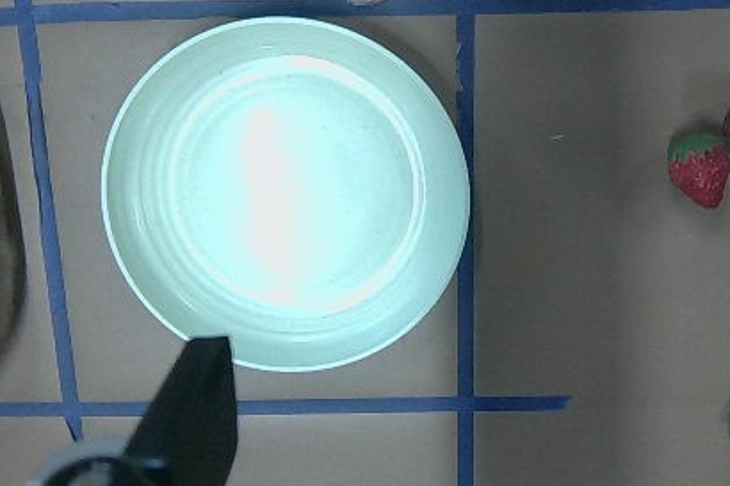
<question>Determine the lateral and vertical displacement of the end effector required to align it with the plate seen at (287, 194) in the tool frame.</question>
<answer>9 centimetres to the left and 5 centimetres down.</answer>
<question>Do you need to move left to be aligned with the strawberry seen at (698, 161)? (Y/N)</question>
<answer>N.</answer>
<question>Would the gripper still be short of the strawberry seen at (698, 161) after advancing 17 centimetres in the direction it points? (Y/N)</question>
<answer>Y.</answer>
